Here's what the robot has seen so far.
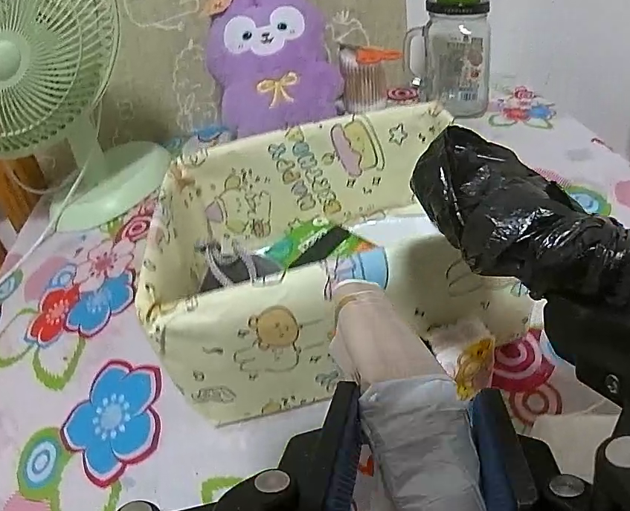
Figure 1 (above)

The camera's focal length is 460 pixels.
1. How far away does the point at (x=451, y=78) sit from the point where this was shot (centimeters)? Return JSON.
{"answer_cm": 47.5}
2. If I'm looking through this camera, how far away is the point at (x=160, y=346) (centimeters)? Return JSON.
{"answer_cm": 19.2}
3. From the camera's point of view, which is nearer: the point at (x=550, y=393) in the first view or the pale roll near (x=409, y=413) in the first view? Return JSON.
{"answer": "pale roll near (x=409, y=413) in the first view"}
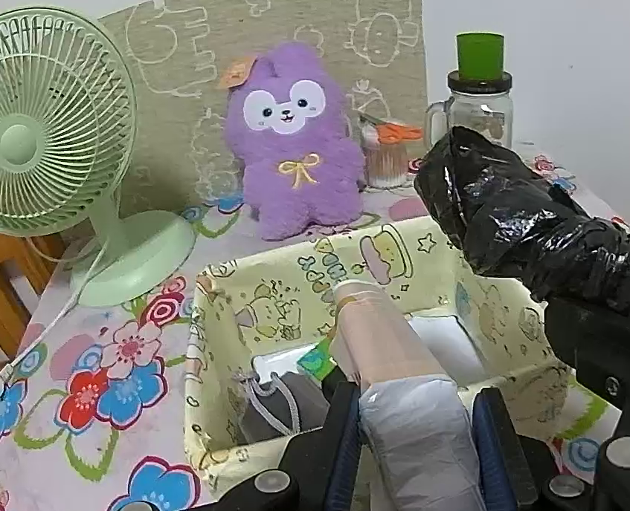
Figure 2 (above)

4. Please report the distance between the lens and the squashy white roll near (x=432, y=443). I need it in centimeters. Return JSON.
{"answer_cm": 10.1}
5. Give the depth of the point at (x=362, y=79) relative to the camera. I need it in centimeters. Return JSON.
{"answer_cm": 55.9}
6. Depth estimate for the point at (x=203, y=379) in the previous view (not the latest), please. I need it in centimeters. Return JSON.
{"answer_cm": 21.0}
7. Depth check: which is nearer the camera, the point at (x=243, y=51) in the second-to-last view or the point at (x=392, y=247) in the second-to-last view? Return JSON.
{"answer": "point at (x=392, y=247) in the second-to-last view"}
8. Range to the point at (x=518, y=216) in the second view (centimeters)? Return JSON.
{"answer_cm": 10.9}
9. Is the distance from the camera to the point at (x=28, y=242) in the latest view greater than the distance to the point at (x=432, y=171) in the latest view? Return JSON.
{"answer": true}
